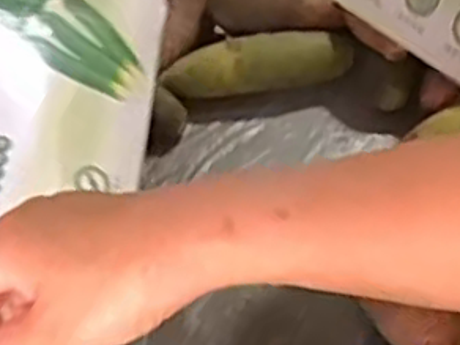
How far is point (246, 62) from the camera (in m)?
0.92
